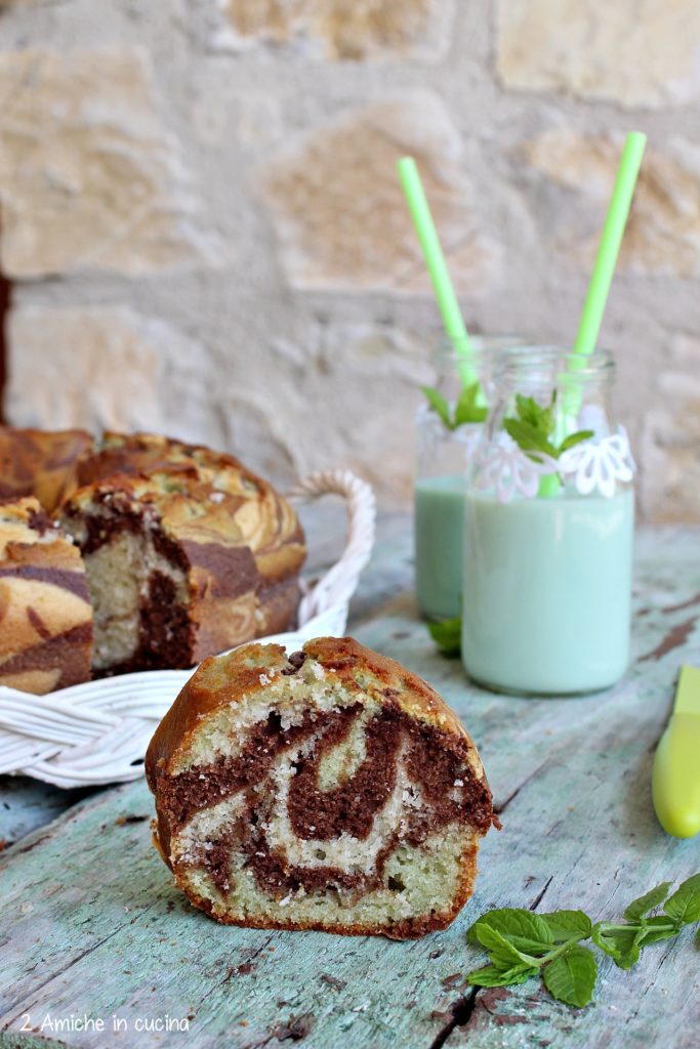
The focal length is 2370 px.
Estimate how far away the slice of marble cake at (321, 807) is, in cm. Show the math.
Edges: (149, 788), (490, 788)
Real span ≈ 10.8 cm
Span in the image = 490 - 149 = 341 px
Depth = focal length × real span / span in the image = 2370 × 10.8 / 341 = 75.1 cm
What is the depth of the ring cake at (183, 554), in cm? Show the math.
Edges: (64, 531), (303, 531)
Real span ≈ 8.9 cm
Span in the image = 303 - 64 = 239 px
Depth = focal length × real span / span in the image = 2370 × 8.9 / 239 = 88.3 cm
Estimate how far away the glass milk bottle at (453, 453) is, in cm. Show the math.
Edges: (487, 337), (423, 619)
Real span ≈ 12.1 cm
Span in the image = √((487 - 423)² + (619 - 337)²) = 289 px
Depth = focal length × real span / span in the image = 2370 × 12.1 / 289 = 99.2 cm
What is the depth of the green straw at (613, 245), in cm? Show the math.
Edges: (637, 132), (582, 358)
Real span ≈ 8.9 cm
Span in the image = √((637 - 582)² + (358 - 132)²) = 233 px
Depth = focal length × real span / span in the image = 2370 × 8.9 / 233 = 90.5 cm
